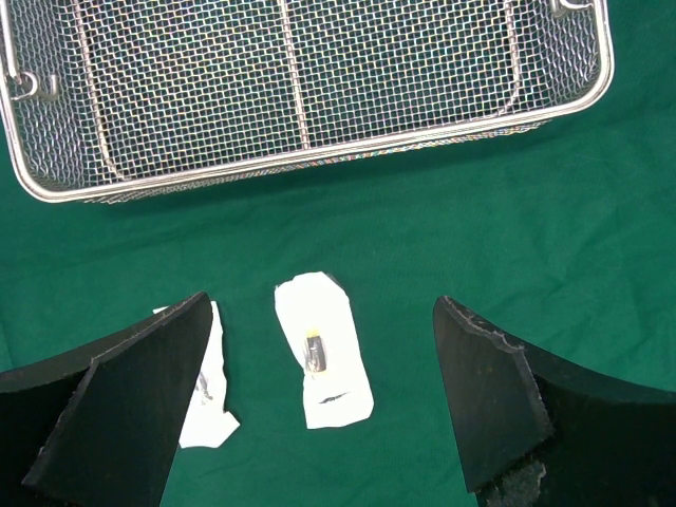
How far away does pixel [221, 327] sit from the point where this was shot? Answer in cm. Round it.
31 cm
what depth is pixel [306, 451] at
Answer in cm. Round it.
32 cm
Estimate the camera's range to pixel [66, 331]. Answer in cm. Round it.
32 cm
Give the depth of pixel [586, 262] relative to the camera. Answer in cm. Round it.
30 cm
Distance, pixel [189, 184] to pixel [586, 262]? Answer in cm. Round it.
28 cm
